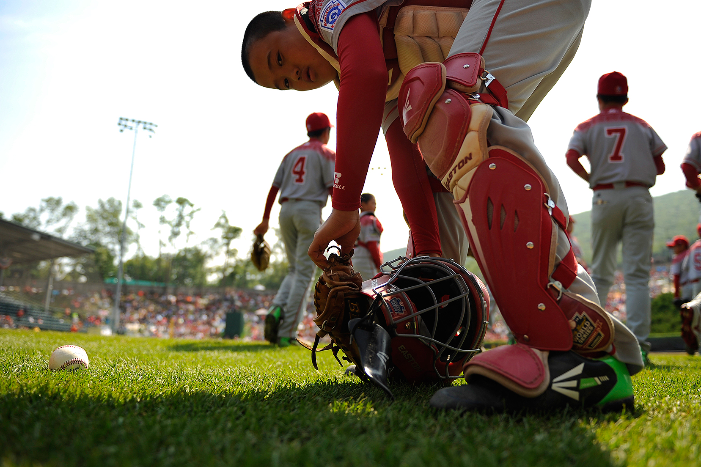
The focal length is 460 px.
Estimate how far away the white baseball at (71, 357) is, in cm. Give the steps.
Opposite edges: (49, 360), (88, 359)
Actual size ≈ 17.1 cm
Size in the image = √((88 - 49)² + (360 - 359)²) = 39 px
Depth = focal length × actual size / size in the image = 460 × 17.1 / 39 = 201.7 cm
